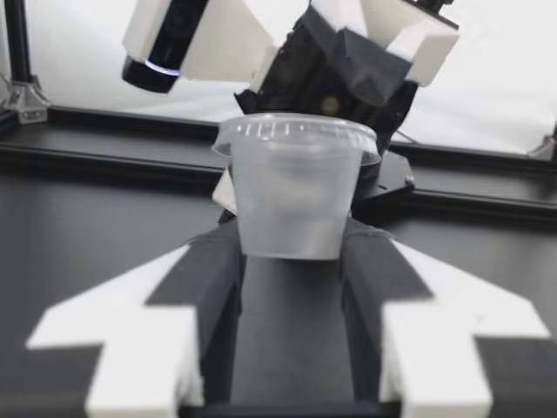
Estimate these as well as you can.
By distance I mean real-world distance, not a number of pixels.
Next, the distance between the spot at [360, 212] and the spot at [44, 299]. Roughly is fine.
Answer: about 31 centimeters
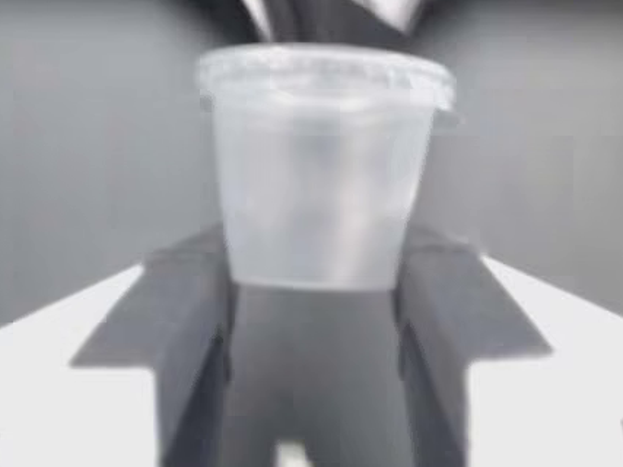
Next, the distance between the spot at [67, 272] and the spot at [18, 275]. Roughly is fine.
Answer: about 2 centimeters
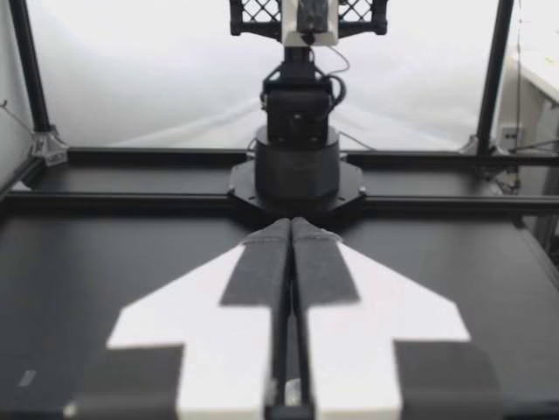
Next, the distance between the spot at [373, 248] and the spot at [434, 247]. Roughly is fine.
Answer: about 8 centimeters
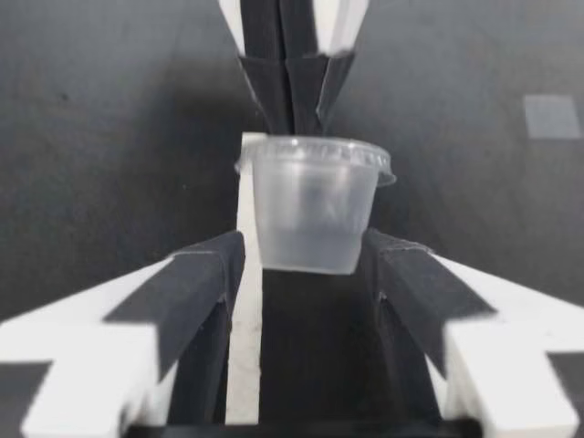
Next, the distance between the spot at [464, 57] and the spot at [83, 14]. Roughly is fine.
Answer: about 14 centimeters
